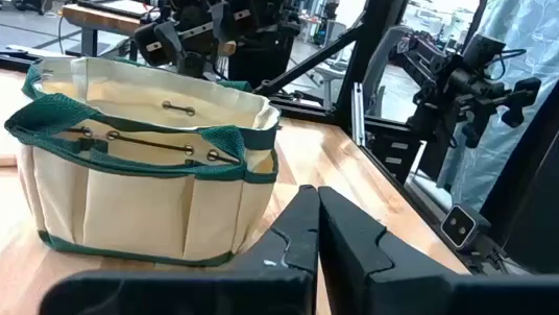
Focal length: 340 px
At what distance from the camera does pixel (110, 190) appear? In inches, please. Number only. 9.8
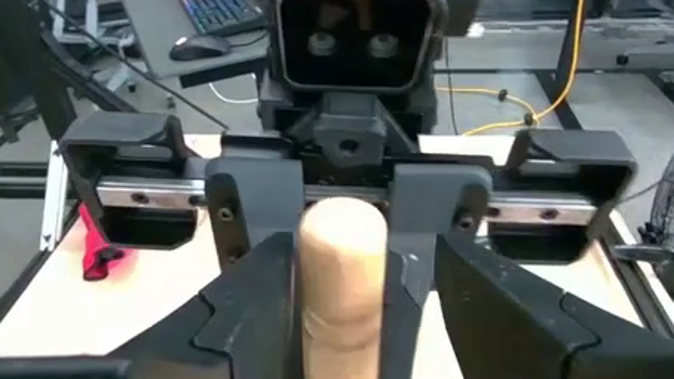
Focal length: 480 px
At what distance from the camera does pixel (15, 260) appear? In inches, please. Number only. 71.6
